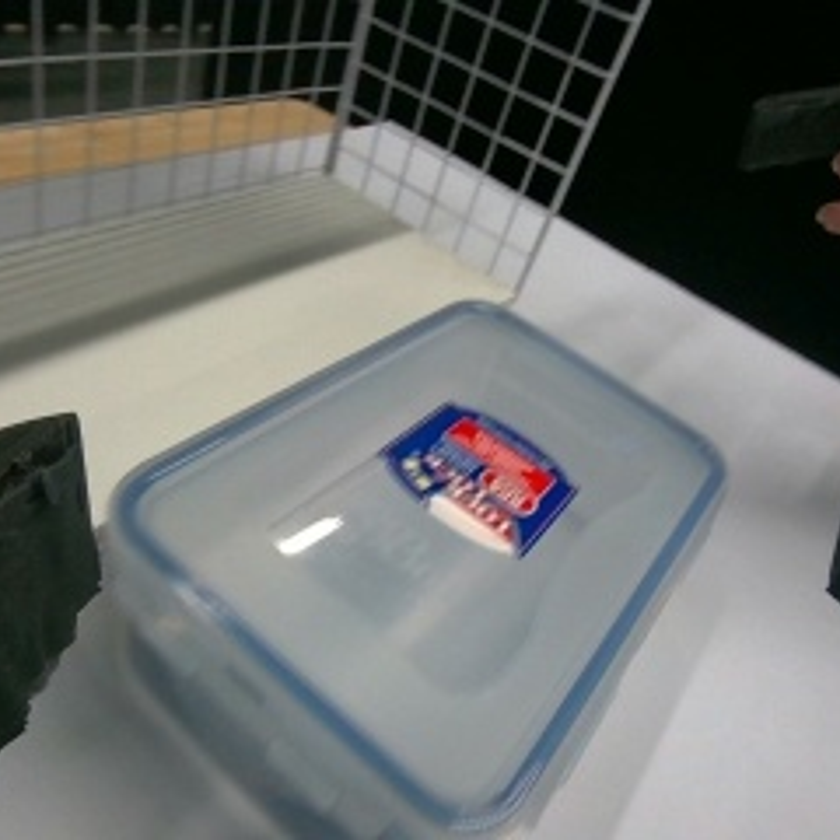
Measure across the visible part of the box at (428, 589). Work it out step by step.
Physical size: about 12.6 cm
Endpoints: (197, 438), (604, 703)
Apparent size = sqrt((604 - 197)^2 + (703 - 438)^2) = 486 px
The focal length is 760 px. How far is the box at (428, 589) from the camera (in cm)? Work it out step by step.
Depth = focal length * physical size / apparent size = 760 * 12.6 / 486 = 19.7 cm
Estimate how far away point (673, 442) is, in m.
0.276
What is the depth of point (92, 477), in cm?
25.7
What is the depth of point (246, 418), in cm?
22.0
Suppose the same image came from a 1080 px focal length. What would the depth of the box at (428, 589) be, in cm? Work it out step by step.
Depth = focal length * physical size / apparent size = 1080 * 12.6 / 486 = 28.0 cm
